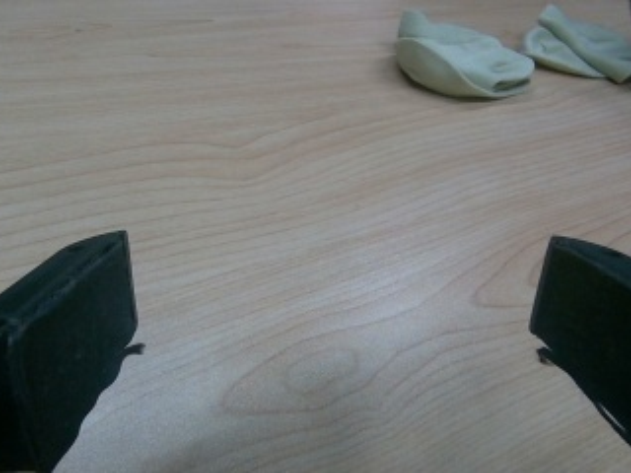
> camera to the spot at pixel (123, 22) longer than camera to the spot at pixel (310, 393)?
yes
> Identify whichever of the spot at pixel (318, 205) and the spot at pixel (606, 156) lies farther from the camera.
the spot at pixel (606, 156)
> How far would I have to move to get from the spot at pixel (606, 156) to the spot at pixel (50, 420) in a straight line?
around 29.1 cm
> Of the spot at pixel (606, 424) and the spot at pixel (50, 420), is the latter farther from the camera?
no
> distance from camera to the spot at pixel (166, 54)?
around 27.0 cm
